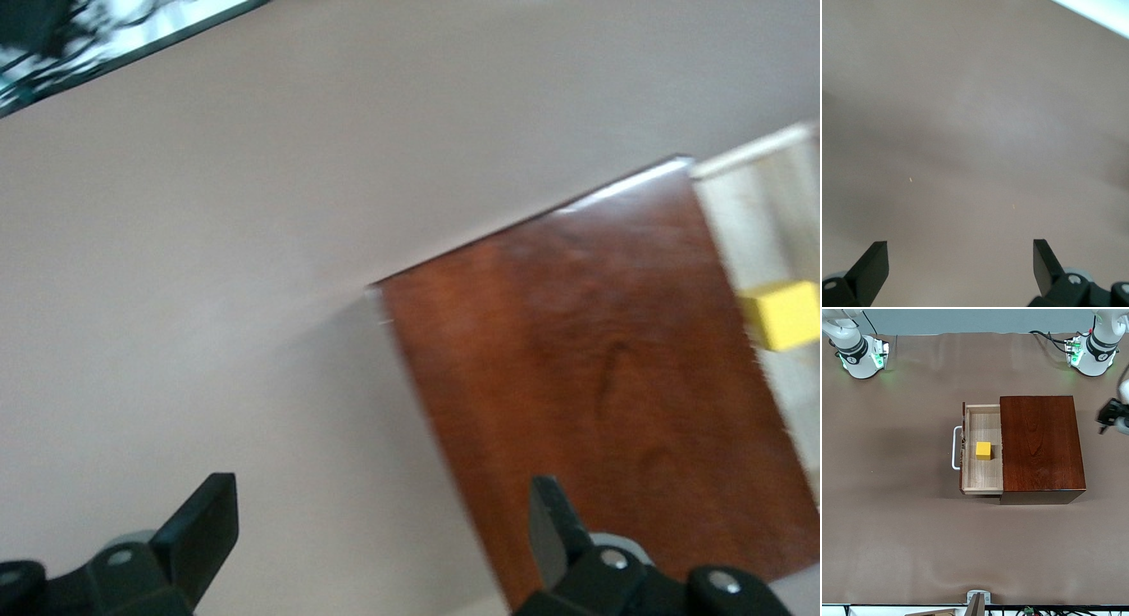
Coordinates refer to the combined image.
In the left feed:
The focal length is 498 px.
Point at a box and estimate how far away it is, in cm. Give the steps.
Location: (604, 387)
Opposite edges: (452, 475), (755, 357)
Span in the image = sqrt((755 - 452)^2 + (475 - 357)^2) = 325 px
Actual span: about 25.1 cm
Depth = focal length * actual span / span in the image = 498 * 25.1 / 325 = 38.5 cm
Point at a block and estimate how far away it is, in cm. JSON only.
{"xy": [785, 316], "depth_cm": 42.0}
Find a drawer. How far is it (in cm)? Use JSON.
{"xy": [769, 192], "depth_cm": 56.5}
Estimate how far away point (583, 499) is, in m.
0.390
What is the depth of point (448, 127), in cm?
58.0
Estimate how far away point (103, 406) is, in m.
0.605
